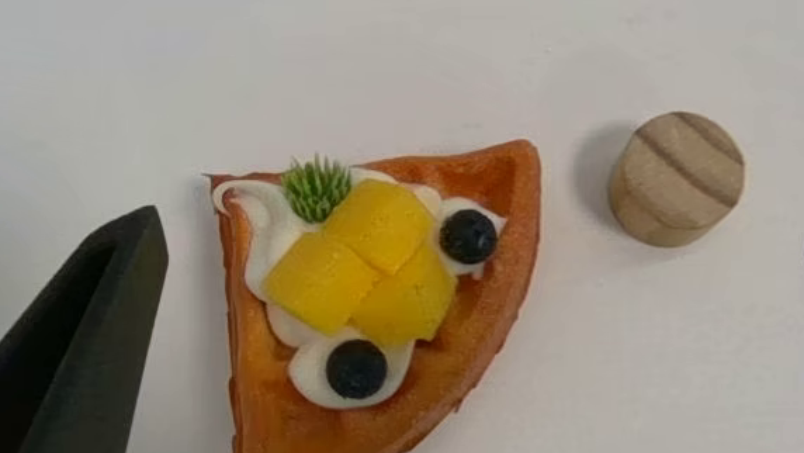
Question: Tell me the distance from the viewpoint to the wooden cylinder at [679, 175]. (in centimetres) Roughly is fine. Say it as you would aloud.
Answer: Twenty-four centimetres.

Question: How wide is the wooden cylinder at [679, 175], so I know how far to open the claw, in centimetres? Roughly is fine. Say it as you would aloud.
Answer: Four centimetres.

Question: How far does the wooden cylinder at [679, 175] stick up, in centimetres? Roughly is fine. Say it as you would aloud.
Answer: Two centimetres.

